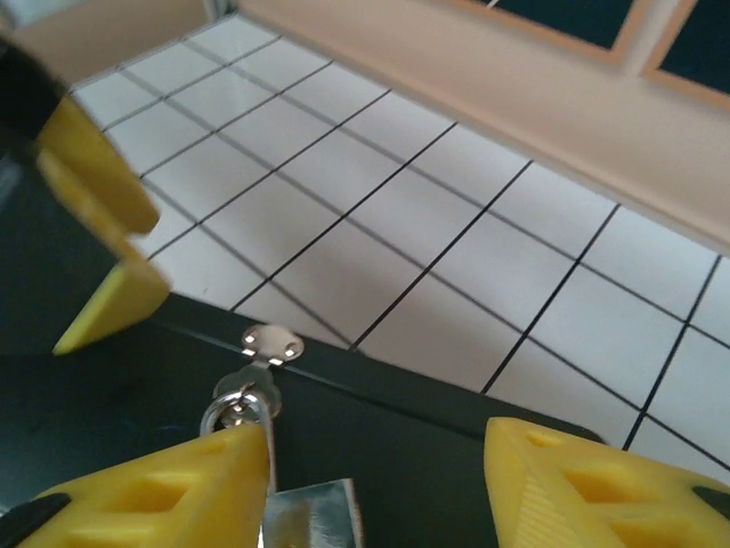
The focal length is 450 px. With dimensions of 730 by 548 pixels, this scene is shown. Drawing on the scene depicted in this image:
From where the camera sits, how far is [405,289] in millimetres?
393

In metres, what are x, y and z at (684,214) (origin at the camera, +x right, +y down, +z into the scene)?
(0.323, -0.065, 0.449)

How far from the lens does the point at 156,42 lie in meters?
0.63

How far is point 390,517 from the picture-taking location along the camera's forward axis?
13.8 centimetres

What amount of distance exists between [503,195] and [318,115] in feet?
0.78

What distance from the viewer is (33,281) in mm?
122

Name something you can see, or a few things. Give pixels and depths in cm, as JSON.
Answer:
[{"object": "small silvery key", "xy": [272, 344], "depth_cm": 16.2}, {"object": "tiny silver metal padlock", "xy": [310, 520], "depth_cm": 13.4}]

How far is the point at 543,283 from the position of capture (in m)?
0.40

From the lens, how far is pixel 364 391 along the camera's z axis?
156 millimetres

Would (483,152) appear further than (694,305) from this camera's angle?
Yes

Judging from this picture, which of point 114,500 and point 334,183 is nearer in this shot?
point 114,500

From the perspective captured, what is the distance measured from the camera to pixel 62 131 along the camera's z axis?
17.9 centimetres

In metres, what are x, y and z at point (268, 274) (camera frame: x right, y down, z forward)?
(-0.085, -0.004, 0.401)

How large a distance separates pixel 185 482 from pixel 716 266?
495mm

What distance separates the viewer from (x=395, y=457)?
14.8 centimetres

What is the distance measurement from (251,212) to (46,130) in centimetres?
26.7

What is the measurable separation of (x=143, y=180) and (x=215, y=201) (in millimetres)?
87

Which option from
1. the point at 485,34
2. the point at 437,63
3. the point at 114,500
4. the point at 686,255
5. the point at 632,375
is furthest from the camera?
the point at 437,63
